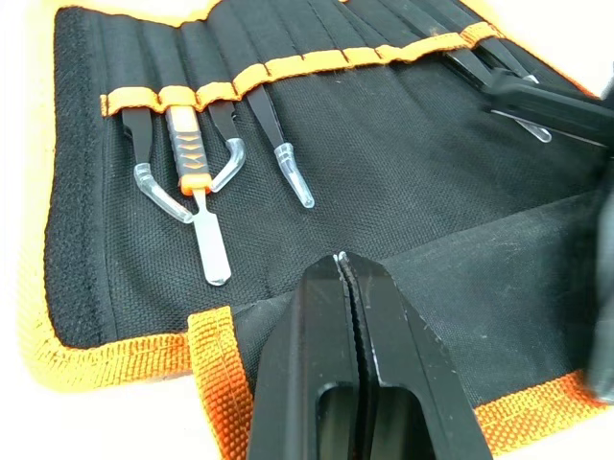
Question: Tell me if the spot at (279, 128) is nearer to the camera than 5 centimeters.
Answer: no

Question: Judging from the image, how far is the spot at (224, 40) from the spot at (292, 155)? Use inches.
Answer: 2.9 inches

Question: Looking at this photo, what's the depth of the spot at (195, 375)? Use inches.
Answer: 3.3 inches

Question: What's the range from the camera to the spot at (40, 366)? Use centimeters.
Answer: 9.0 centimeters

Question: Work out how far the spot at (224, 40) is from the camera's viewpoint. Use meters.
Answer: 0.162 meters

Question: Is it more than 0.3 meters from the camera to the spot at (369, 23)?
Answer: no

